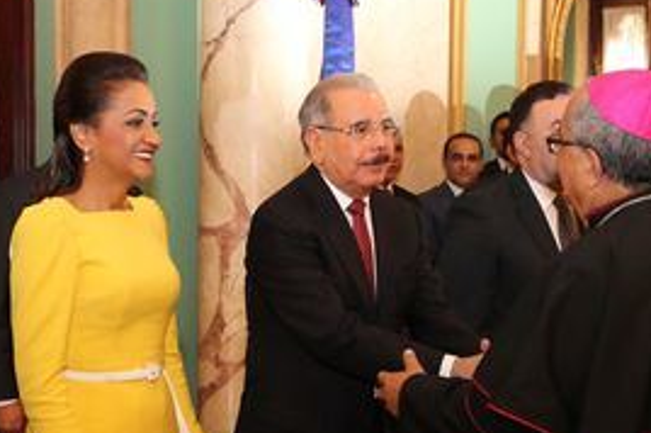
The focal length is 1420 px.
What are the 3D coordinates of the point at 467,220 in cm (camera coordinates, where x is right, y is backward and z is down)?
(37, -370, 1)

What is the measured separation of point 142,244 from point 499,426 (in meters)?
0.82

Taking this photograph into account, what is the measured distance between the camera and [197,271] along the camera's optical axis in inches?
240

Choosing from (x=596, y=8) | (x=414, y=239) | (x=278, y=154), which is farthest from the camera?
(x=596, y=8)

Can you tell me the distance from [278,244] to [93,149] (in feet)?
1.65

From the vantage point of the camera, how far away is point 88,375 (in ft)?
9.14

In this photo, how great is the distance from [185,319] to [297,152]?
3.45 ft

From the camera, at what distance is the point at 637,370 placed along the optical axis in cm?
240

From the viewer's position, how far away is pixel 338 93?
3161 mm

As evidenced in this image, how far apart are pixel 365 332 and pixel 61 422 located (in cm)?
72

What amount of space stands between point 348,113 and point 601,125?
749mm

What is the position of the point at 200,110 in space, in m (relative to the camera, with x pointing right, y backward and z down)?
(-0.53, -6.01, -0.44)

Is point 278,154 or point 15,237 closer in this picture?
point 15,237

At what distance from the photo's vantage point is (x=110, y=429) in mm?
2792

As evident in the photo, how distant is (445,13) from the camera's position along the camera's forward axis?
6.89 m

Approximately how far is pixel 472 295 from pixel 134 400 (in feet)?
3.75

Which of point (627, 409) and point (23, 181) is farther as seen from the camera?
point (23, 181)

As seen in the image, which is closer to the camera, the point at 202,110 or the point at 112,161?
the point at 112,161

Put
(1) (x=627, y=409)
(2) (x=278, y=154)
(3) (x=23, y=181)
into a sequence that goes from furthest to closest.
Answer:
(2) (x=278, y=154) > (3) (x=23, y=181) > (1) (x=627, y=409)

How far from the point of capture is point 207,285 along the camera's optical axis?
5898 millimetres

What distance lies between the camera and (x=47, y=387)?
270cm

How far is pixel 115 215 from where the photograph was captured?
2.87m

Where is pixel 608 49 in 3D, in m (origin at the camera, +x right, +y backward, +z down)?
(1.49, -7.64, -0.87)
